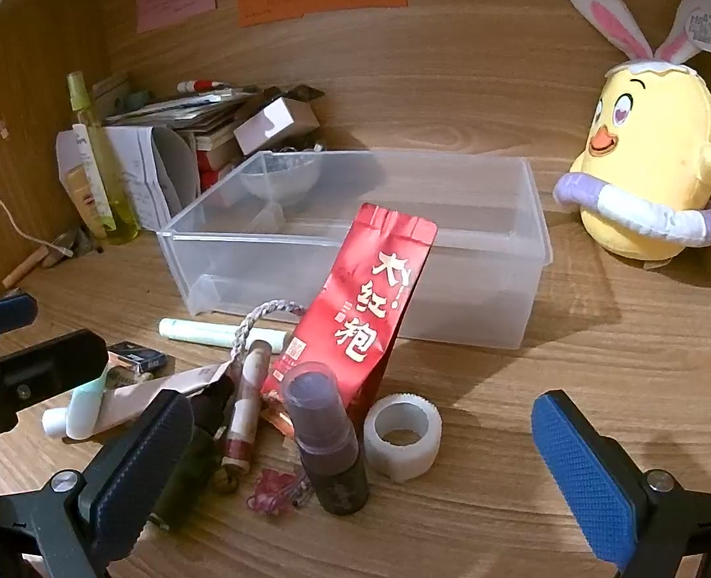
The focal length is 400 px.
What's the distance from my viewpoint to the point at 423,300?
0.240 m

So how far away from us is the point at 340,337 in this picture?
0.205 m

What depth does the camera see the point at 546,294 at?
0.285 m

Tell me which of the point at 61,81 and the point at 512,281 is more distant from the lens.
The point at 61,81

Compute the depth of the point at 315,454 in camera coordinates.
0.142 m

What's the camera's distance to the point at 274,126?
0.400 m

